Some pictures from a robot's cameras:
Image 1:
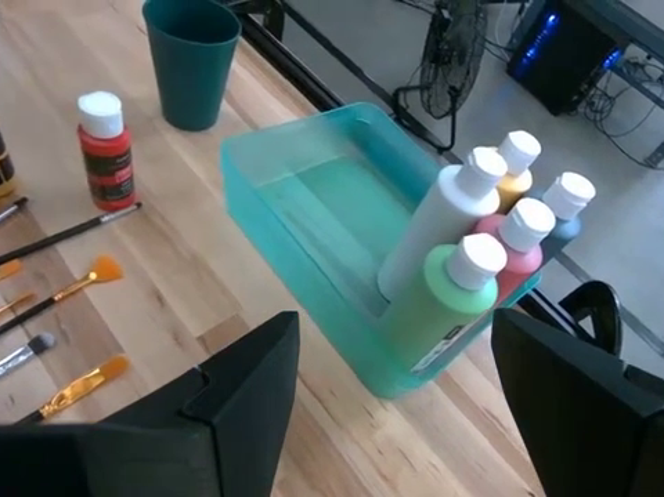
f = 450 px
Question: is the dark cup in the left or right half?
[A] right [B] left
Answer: [B]

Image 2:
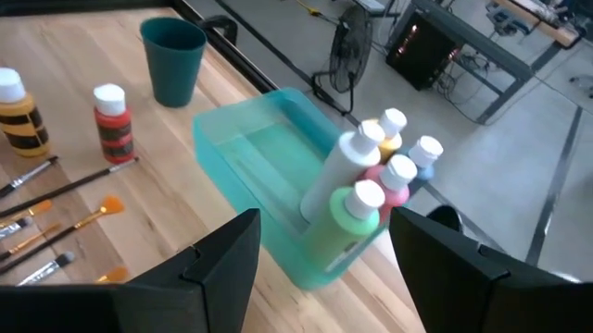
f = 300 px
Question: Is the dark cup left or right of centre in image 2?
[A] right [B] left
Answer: [B]

